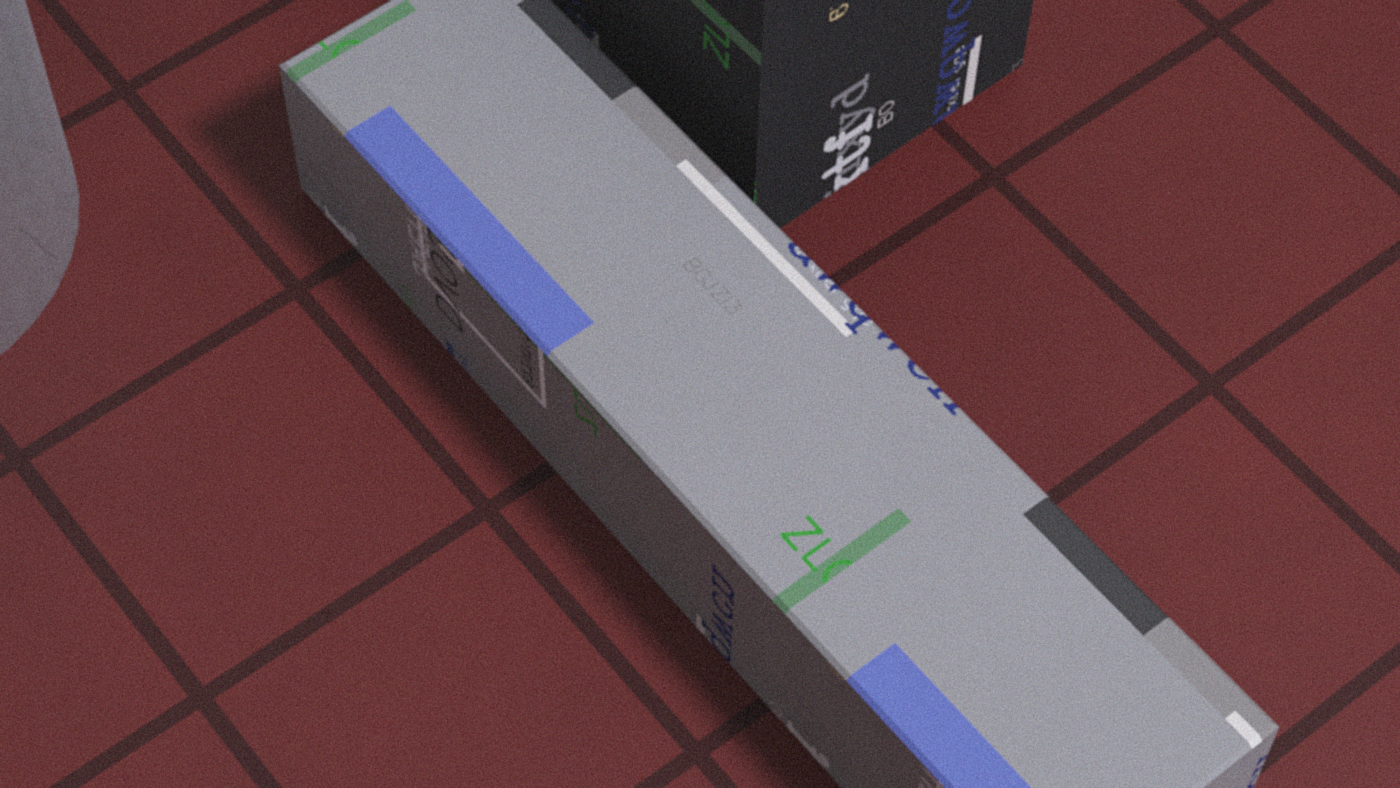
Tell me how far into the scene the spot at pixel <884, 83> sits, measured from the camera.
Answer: Somewhere near 48.5 centimetres.
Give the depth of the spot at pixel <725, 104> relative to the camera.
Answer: Looks like 47.0 centimetres.
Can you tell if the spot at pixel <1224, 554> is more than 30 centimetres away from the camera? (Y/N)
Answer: Y.
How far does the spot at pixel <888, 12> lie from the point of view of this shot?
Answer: Around 46.8 centimetres.
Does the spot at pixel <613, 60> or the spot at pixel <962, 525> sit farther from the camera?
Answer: The spot at pixel <613, 60>, I'd say.
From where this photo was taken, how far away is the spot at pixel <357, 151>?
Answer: Roughly 46.2 centimetres.
